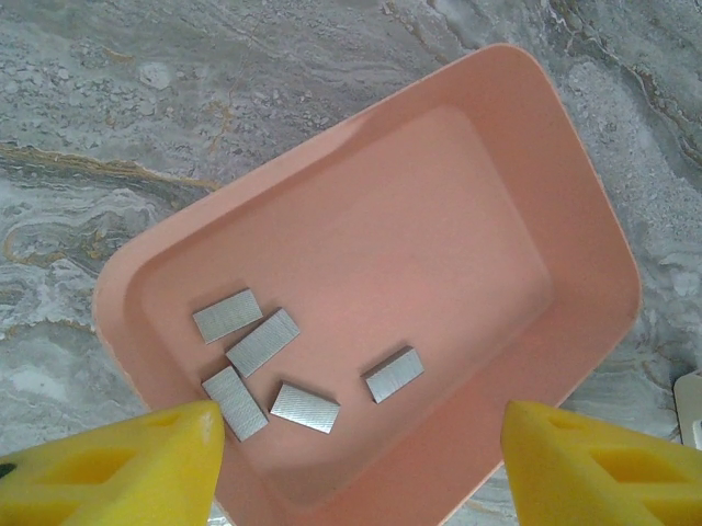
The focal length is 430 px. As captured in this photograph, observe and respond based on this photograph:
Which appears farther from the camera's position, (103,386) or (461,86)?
(461,86)

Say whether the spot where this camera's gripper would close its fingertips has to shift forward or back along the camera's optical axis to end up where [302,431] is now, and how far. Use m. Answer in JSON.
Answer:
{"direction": "forward", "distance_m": 0.080}

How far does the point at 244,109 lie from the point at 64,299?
95 mm

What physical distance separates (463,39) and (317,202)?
0.369 feet

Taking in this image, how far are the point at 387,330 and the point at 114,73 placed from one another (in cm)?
14.4

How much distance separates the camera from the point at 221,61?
0.167 meters

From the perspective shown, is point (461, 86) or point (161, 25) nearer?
point (161, 25)

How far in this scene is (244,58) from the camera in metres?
0.171

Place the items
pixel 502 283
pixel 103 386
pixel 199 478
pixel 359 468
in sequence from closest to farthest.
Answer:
pixel 199 478 < pixel 103 386 < pixel 359 468 < pixel 502 283

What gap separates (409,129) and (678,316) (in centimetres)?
20.5

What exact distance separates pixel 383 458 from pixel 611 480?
0.430 ft

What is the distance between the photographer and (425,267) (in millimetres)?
195

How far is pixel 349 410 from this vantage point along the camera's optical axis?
0.590ft

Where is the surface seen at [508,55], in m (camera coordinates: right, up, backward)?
(0.059, 0.081, -0.167)

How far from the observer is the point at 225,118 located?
0.548ft

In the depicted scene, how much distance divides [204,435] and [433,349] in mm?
129

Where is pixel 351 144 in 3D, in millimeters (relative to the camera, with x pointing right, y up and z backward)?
(-2, 48, -173)

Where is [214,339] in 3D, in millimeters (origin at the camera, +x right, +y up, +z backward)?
(-53, -28, -161)

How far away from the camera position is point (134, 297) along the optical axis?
0.152 m

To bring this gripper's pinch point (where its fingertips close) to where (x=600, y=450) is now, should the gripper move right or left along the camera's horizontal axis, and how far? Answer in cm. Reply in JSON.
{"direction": "right", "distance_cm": 3.8}

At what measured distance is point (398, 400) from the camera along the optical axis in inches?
7.39

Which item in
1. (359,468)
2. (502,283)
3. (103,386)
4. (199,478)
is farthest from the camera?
(502,283)

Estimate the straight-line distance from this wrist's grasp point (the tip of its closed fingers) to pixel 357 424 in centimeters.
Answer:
9.4

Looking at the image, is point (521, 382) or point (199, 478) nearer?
point (199, 478)

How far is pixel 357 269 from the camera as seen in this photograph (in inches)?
7.22

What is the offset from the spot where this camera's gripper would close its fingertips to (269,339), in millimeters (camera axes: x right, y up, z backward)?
(-35, 6, -73)

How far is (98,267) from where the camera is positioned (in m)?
0.150
